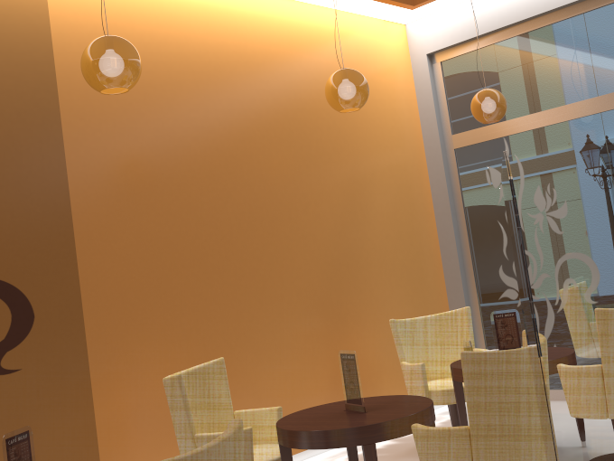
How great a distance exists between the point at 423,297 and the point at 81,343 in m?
3.66

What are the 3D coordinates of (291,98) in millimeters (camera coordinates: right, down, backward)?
(-135, -1133, -6823)

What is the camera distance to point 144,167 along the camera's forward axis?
5662mm

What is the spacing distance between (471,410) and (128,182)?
9.80 feet

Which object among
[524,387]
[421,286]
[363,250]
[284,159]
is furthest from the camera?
[421,286]

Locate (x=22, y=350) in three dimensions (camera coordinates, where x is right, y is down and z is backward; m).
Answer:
(-1.70, 0.71, -4.86)

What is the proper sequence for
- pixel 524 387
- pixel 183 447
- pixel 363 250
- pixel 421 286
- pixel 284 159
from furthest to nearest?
pixel 421 286 → pixel 363 250 → pixel 284 159 → pixel 183 447 → pixel 524 387

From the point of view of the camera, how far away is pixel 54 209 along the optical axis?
5133 mm

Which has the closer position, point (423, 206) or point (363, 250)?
point (363, 250)

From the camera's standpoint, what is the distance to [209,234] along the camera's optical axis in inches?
236

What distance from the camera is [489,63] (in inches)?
301

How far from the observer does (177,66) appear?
5994 millimetres

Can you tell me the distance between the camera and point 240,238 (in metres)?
6.20

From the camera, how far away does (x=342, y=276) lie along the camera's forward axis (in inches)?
274

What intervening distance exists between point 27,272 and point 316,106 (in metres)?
3.06

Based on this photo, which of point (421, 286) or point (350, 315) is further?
point (421, 286)

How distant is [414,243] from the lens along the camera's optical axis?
778cm

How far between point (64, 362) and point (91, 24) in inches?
89.6

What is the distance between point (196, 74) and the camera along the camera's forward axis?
6.11 meters

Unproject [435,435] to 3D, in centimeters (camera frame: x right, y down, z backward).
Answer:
(60, 94, -372)

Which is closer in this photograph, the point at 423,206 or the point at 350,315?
the point at 350,315

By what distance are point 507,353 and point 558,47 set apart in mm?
4377

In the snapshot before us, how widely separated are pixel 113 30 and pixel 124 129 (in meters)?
0.72
